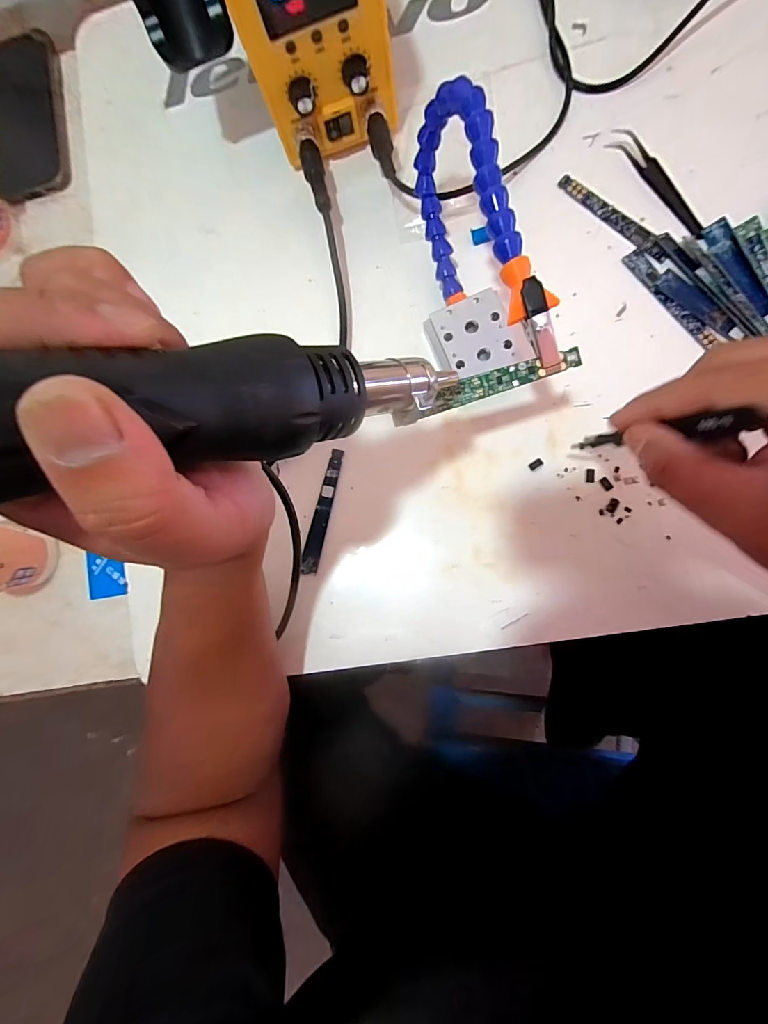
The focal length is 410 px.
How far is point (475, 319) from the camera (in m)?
0.24
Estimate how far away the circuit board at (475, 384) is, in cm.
21.9
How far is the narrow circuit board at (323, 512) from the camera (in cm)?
32.4
